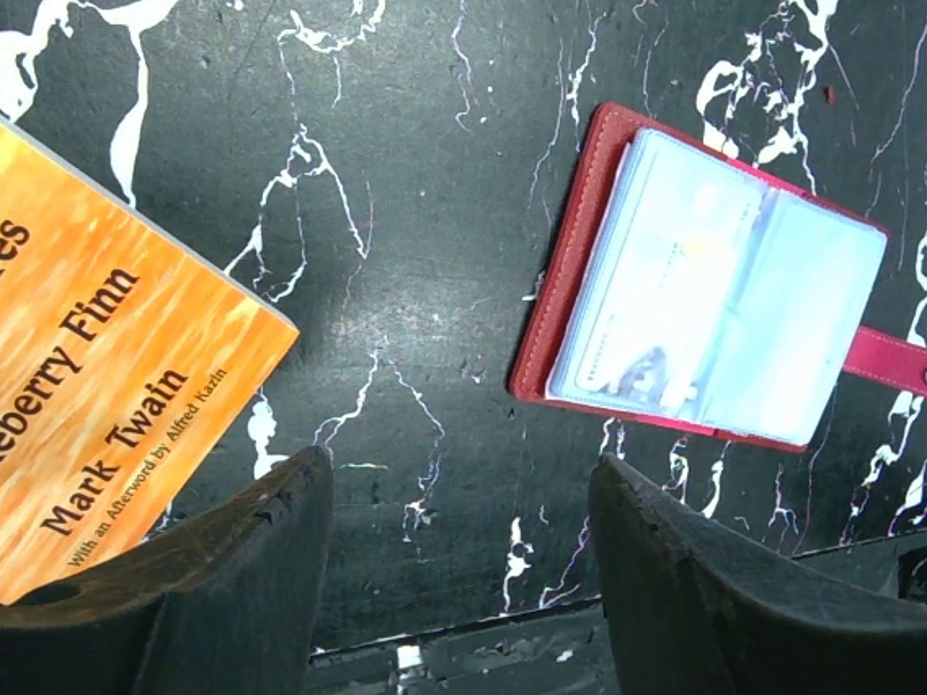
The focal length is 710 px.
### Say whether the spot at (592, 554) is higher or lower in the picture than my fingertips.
In the picture, the spot at (592, 554) appears lower than the fingertips.

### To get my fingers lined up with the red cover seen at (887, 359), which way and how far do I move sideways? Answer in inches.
Probably 7.8 inches right.

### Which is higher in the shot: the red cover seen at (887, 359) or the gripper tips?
In the shot, the red cover seen at (887, 359) appears higher than the gripper tips.

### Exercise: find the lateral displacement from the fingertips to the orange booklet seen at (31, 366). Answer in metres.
Maybe 0.104 metres left.

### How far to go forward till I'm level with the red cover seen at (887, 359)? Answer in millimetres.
135 millimetres.

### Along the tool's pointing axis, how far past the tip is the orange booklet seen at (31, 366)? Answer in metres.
0.030 metres ahead.

